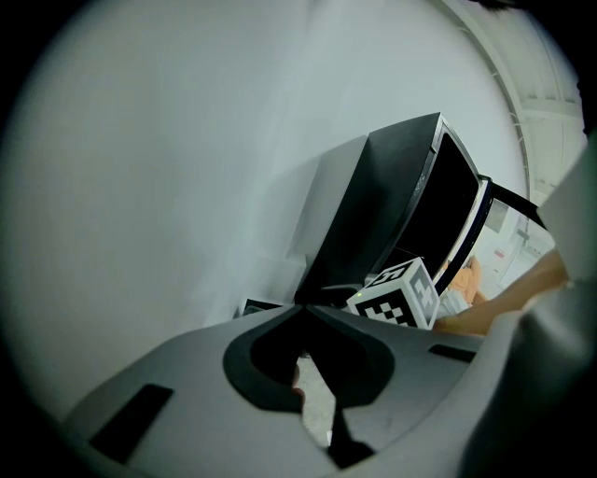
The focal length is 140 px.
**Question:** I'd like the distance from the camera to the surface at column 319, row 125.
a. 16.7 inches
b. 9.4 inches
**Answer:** a

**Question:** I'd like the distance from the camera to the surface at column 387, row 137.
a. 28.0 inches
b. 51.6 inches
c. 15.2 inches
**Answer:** c

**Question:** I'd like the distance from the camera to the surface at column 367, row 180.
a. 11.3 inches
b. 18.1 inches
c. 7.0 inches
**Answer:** b

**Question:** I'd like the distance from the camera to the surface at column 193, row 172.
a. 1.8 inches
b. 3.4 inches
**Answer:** b

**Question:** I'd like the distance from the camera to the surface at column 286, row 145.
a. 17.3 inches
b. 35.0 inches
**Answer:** a

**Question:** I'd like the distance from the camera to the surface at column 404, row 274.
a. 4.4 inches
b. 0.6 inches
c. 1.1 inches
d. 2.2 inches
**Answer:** a

